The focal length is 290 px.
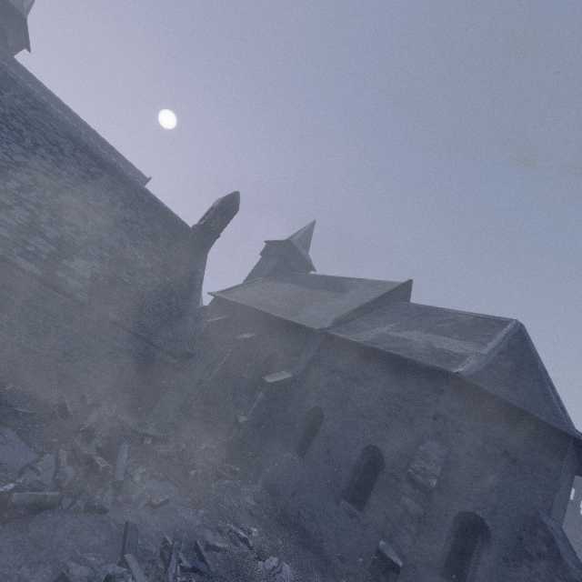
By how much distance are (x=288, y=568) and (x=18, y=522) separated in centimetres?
643

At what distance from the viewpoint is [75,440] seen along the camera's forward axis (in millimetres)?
7113

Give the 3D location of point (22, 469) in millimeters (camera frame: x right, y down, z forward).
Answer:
(-5129, 3411, 5555)

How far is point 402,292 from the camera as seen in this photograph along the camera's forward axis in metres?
17.7

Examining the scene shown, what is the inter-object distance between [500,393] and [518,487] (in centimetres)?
254

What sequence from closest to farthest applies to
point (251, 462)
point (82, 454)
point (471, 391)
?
point (82, 454), point (471, 391), point (251, 462)

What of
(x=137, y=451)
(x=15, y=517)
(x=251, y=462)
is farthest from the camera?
(x=251, y=462)

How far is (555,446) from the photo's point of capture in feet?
28.1

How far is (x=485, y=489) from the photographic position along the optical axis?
8320 millimetres

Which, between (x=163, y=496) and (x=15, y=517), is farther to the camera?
(x=163, y=496)

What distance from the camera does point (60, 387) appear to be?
32.9ft

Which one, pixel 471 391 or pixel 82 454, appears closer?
pixel 82 454

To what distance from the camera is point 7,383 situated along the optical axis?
297 inches

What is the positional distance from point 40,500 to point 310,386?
9502 mm

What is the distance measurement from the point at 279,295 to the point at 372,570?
15.6 metres

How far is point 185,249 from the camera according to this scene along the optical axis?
16.5 m

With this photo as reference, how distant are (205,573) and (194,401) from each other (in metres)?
9.77

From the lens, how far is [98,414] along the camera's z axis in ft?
29.5

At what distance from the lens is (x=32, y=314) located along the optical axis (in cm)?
936

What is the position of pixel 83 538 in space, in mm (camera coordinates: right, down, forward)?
(-3699, 4411, 5180)

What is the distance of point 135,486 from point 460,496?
29.2ft

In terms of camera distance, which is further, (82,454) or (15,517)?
(82,454)

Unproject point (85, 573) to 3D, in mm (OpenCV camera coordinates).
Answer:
(-3259, 4488, 4625)
